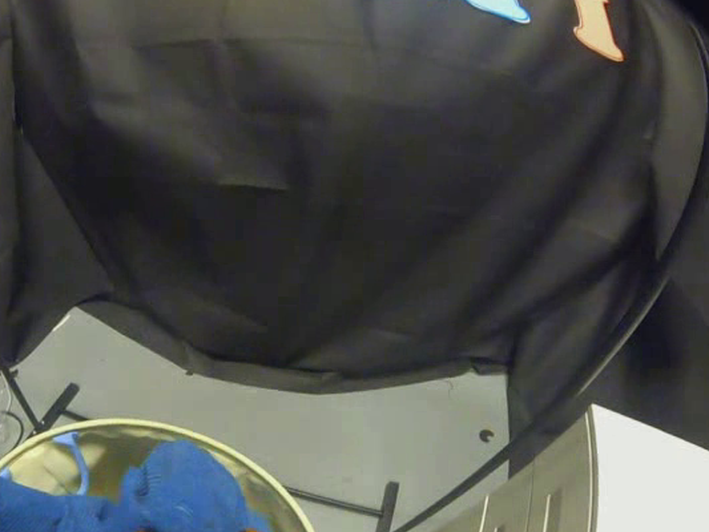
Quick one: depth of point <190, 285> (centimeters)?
About 94.6 cm
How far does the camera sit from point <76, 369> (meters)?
About 1.001 m
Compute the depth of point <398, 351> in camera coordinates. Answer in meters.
About 1.160 m
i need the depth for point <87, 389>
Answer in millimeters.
About 964 mm
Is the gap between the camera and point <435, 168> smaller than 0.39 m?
No
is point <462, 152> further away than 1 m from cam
No
